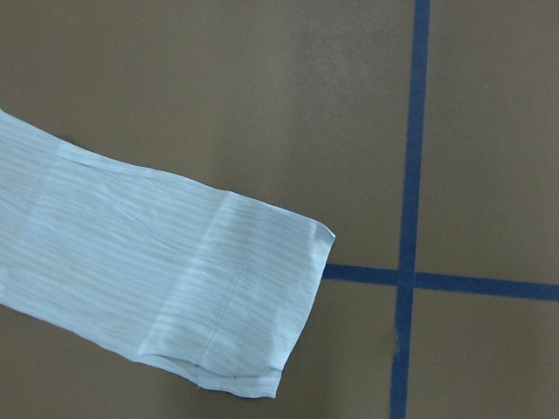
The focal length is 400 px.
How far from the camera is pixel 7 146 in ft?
0.931

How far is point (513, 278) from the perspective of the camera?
0.801 feet

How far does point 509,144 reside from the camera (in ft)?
0.831

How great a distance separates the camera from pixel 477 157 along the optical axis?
254 millimetres

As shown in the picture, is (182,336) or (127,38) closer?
(182,336)

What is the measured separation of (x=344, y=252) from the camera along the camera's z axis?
10.04 inches

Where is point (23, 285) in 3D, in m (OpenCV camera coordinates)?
(-0.173, 0.052, 0.270)

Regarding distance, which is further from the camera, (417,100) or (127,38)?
(127,38)

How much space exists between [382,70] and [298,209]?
10.7 cm

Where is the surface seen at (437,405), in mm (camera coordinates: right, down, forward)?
(93, 118, 241)

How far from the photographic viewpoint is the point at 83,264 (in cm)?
27.0

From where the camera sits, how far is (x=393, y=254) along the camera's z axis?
0.252m

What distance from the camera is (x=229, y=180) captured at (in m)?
0.268

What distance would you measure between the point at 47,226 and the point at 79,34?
0.140 metres

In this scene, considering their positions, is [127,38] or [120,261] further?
[127,38]

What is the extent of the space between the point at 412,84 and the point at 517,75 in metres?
0.066

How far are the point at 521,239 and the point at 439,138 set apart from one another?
79mm

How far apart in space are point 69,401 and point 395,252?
230 millimetres

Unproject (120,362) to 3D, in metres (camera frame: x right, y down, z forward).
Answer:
(-0.103, 0.100, 0.261)

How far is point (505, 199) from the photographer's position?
9.83 inches
